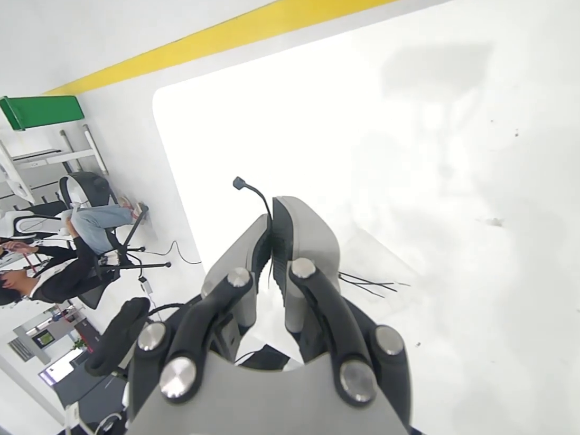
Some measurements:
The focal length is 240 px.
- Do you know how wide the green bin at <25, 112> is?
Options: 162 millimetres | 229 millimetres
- 229 millimetres
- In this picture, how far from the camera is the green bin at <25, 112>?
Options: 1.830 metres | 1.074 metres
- 1.830 metres
